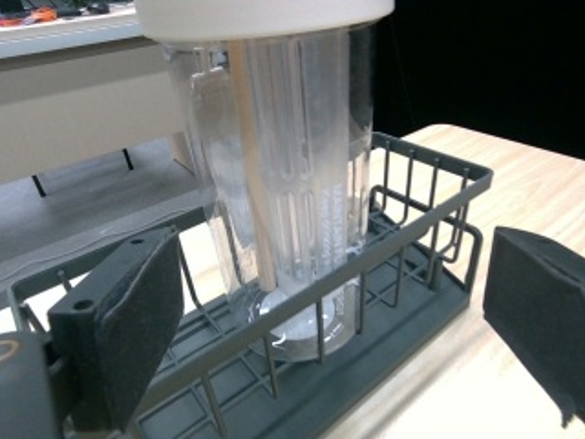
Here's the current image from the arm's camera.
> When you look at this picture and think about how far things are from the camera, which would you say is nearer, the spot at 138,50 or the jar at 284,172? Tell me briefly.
The jar at 284,172.
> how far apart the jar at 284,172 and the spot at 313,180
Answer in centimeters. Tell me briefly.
I get 1.1 cm.
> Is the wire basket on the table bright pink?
No, it's dark grey-green.
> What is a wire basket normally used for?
Holding and organizing items.
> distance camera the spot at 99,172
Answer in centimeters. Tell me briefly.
Roughly 213.6 cm from the viewpoint.
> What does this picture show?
A clear container with a white top stands in a dark wire basket on a light wooden table, with black gripper fingers on either side.
